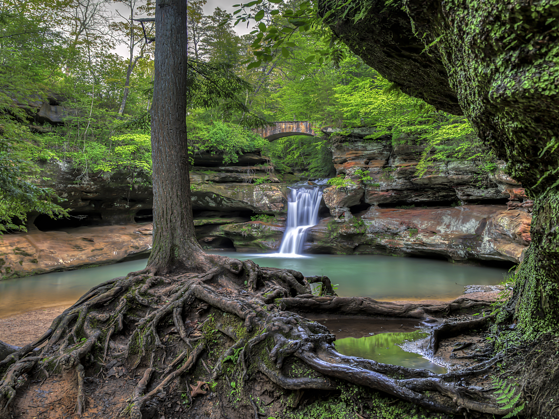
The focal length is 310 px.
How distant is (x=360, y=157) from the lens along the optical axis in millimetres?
16996

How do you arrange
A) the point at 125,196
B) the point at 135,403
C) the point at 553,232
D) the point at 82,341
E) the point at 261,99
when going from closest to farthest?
the point at 553,232, the point at 135,403, the point at 82,341, the point at 125,196, the point at 261,99

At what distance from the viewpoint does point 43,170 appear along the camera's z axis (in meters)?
12.7

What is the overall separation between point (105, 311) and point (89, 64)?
13158 millimetres

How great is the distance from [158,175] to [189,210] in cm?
78

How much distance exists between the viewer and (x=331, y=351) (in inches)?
116

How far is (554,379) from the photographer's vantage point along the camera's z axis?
78.1 inches

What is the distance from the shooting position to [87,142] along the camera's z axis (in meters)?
13.9

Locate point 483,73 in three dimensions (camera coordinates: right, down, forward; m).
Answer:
(1.09, -0.73, 1.66)

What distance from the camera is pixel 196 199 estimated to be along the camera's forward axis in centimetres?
1766

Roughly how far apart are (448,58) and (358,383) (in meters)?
2.52

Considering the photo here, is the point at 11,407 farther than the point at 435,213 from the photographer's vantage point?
No

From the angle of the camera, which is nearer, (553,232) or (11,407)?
(553,232)

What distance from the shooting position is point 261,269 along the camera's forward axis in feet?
18.3

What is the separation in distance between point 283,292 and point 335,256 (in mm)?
11870

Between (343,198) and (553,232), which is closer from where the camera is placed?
(553,232)

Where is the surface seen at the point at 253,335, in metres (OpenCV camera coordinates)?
(-0.27, 1.34, 3.29)

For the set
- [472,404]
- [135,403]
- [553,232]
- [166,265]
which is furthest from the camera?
[166,265]

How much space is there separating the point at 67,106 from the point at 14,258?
7264 mm

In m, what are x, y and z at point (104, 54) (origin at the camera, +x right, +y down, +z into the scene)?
(-8.48, -7.50, 15.03)

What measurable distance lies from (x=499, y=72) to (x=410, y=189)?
1527 cm

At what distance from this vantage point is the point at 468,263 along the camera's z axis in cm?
1346

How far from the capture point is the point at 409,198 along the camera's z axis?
15985mm
